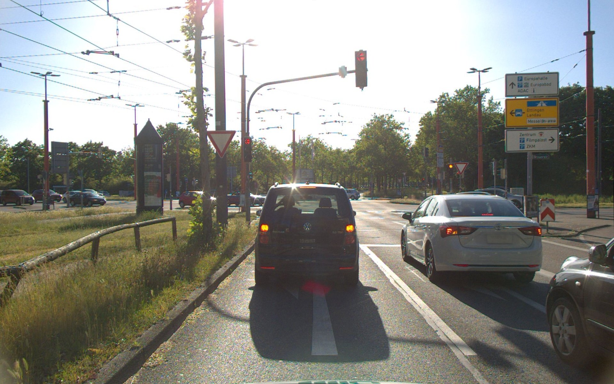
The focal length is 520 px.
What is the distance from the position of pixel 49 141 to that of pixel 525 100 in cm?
4470

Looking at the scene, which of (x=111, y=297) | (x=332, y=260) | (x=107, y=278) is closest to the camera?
(x=111, y=297)

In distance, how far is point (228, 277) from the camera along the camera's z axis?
29.5ft

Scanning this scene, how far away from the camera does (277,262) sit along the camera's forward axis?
26.3ft

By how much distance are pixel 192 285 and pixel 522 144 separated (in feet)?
61.5

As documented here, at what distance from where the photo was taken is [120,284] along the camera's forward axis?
20.6 feet

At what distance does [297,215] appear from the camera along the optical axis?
9.71m

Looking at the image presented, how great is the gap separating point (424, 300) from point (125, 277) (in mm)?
4223

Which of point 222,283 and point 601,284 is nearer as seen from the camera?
point 601,284

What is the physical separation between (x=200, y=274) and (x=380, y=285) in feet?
9.70

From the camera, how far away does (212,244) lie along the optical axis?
1195 cm

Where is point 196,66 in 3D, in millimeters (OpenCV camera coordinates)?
(-2729, -2762, 12226)

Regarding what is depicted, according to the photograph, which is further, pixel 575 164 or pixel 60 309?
pixel 575 164

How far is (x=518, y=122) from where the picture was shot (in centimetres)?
2242

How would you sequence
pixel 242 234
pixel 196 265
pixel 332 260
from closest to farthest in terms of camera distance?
pixel 332 260 < pixel 196 265 < pixel 242 234

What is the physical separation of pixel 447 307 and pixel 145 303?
388 centimetres

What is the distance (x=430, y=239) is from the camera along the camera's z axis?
933 centimetres

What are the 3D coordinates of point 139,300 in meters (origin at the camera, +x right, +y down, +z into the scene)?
(-1.87, 1.15, 5.62)

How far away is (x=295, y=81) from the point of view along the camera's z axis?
17.7 meters

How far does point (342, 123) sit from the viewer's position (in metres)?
36.4

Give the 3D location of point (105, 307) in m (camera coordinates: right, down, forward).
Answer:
(-2.33, 1.28, 5.82)

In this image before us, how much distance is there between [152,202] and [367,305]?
24933mm

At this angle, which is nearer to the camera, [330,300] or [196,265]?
[330,300]
